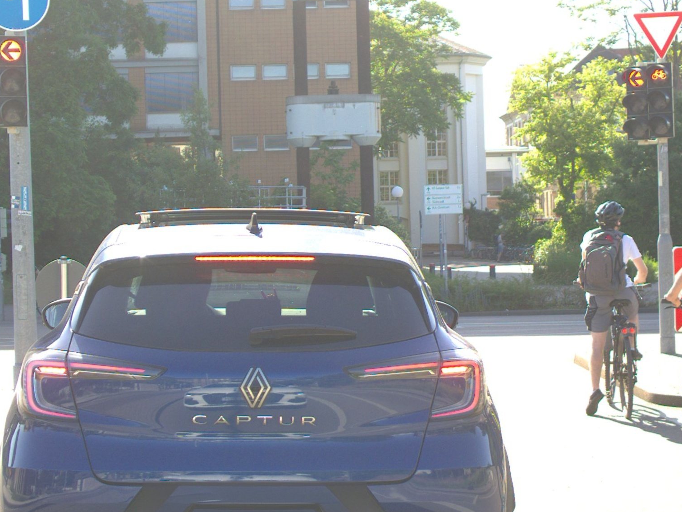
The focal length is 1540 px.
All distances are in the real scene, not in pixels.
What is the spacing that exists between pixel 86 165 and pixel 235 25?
2680 centimetres

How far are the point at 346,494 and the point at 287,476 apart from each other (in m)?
0.20

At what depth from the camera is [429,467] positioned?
16.2 feet

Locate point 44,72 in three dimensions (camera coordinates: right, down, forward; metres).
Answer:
(-11.89, -7.31, 61.80)

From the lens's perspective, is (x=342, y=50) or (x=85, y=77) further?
(x=342, y=50)

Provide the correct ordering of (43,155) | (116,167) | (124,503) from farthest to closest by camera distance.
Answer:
(116,167) > (43,155) > (124,503)

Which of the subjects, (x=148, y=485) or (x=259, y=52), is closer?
(x=148, y=485)

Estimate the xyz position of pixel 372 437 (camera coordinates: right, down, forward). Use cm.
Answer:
(10, 57, 490)

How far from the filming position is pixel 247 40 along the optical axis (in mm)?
79355

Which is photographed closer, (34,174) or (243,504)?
(243,504)

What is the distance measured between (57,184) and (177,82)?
2707 centimetres

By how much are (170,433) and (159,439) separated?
0.04 m

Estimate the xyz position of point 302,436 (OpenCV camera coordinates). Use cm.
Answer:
(-12, 57, 489)

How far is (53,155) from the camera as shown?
52226 millimetres

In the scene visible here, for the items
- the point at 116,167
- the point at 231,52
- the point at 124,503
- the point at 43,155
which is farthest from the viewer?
the point at 231,52

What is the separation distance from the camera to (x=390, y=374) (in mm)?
4932

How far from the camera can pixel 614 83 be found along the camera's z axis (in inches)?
3094

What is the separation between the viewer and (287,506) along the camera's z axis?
4.87 m

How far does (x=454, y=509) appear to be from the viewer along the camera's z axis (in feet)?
16.0

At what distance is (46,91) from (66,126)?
61.6 inches

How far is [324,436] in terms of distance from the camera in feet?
15.9

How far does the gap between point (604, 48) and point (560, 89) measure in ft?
27.7

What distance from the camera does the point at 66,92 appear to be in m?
53.1
